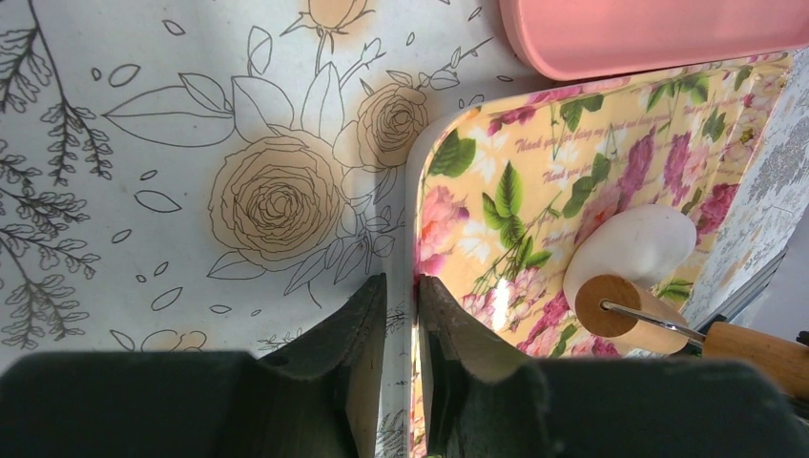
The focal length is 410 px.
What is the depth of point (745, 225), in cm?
42.7
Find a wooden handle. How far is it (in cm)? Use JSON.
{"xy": [777, 355], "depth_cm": 17.7}
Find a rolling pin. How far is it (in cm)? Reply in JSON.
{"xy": [622, 314], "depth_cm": 20.2}
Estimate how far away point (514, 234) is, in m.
0.182
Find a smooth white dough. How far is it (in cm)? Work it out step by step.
Pixel: (641, 243)
Endpoints: (565, 273), (696, 229)
Size in the image = √((696 - 565)² + (273 - 229)²) = 138 px
Real size ≈ 7.7 cm
Depth = focal length × real size / size in the image = 410 × 7.7 / 138 = 22.9 cm
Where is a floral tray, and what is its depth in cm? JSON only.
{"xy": [551, 157], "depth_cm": 17.4}
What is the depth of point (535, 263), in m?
0.203
